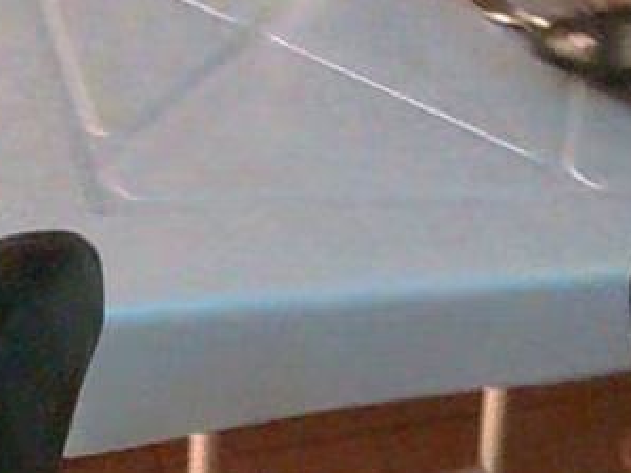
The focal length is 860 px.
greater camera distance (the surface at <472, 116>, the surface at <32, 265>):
surface at <472, 116>
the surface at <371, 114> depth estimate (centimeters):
26.3
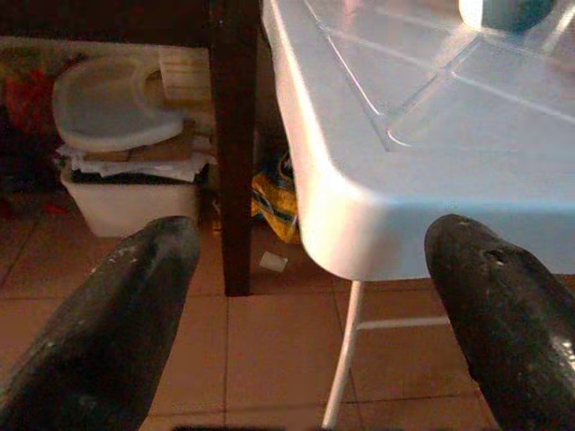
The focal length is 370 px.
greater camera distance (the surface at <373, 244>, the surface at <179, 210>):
surface at <179, 210>
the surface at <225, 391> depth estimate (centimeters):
74.7
